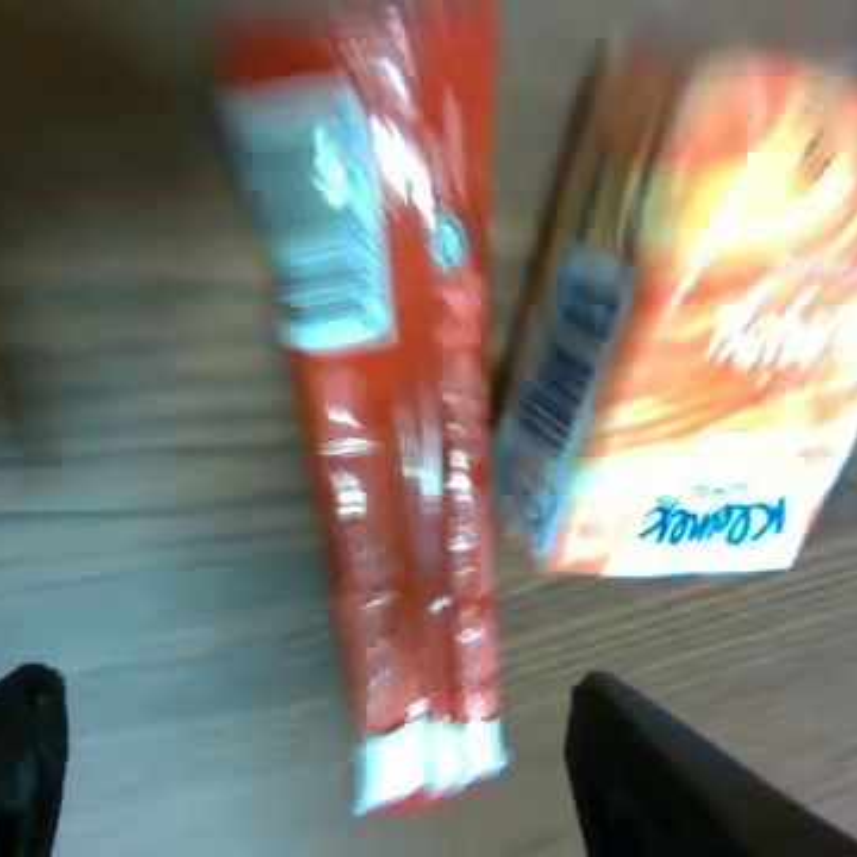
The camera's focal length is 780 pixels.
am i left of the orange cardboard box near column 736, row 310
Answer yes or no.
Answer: yes
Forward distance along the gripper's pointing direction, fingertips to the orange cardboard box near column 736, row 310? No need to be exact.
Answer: The forward offset of the orange cardboard box near column 736, row 310 from the gripper's fingertips along the approach axis is 0.03 m.
